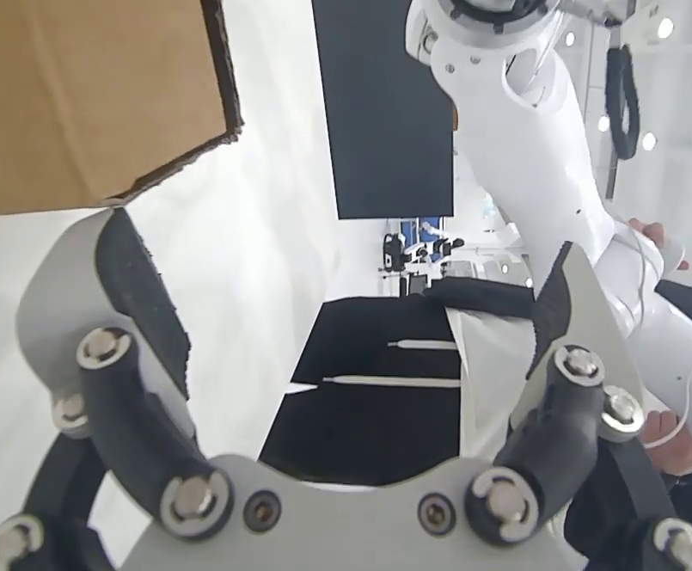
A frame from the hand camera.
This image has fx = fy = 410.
Estimate depth: the spot at (194, 254). Give it in centimeters. A rough figure will do. Return JSON.
=> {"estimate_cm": 27}
the spot at (223, 284) further from lens than the spot at (609, 480)
Return JSON.
=> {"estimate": true}
quick q: the spot at (187, 227) under 20cm from the cam? Return JSON.
=> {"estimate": false}
How far is the spot at (248, 255) from where the picture was taken in centimeters? A rough figure will do. Return JSON.
=> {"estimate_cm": 35}
Could you estimate how far the spot at (533, 111) is from the camera in centimeters? A rough figure will do. Return JSON.
=> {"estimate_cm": 28}
